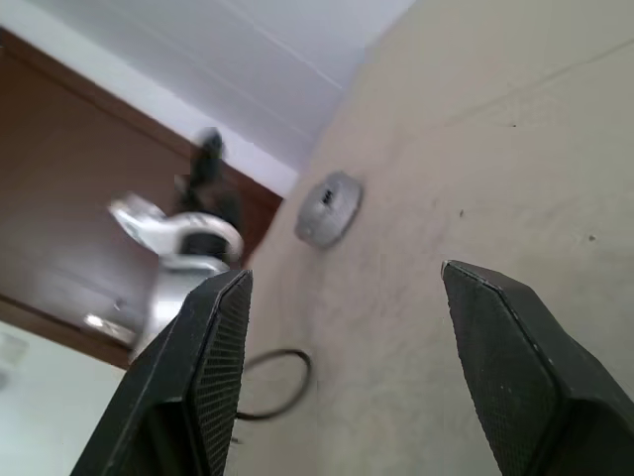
### Camera distance of the spot at (475,337) (mm)?
around 85 mm

### How much further from the lens than the spot at (500,295) is the spot at (543,227) (mm)?
around 102 mm

### Give the depth of the spot at (525,219) relative to the camera. In mm, please.
around 188 mm

### From the camera, how far is the spot at (541,367) (mm)?
around 61 mm

### Looking at this photo, what's the depth of the spot at (522,327) (mm)?
around 66 mm

